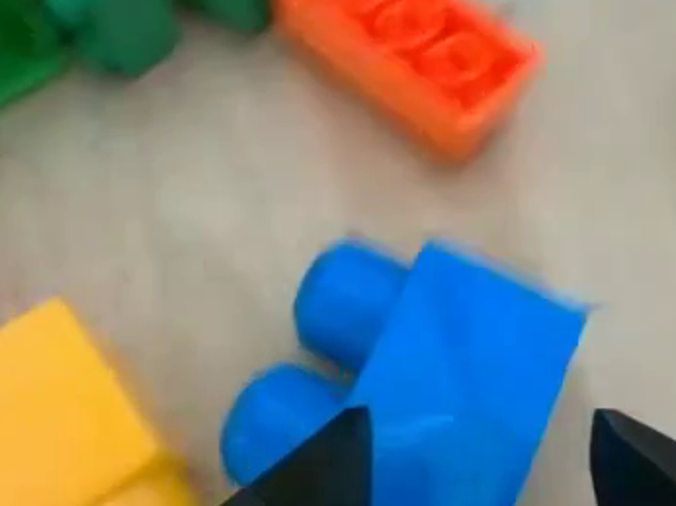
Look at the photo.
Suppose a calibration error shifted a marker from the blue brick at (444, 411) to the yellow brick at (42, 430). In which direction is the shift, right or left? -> Left.
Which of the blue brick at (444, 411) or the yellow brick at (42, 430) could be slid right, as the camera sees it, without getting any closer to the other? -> The blue brick.
